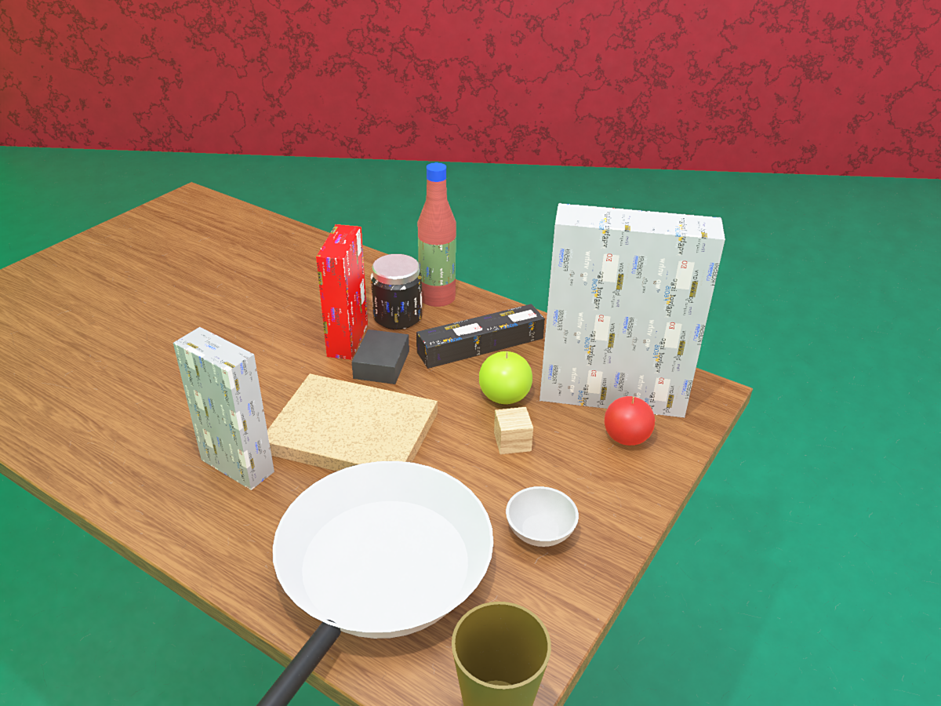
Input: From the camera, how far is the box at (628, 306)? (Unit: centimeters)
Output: That's 106 cm.
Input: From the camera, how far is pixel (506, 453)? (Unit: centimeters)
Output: That's 109 cm.
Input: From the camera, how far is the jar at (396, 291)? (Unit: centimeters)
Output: That's 126 cm.
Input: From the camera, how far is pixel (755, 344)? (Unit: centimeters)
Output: That's 270 cm.
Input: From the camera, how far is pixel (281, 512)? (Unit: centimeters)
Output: That's 100 cm.
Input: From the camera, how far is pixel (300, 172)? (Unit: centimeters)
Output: That's 368 cm.
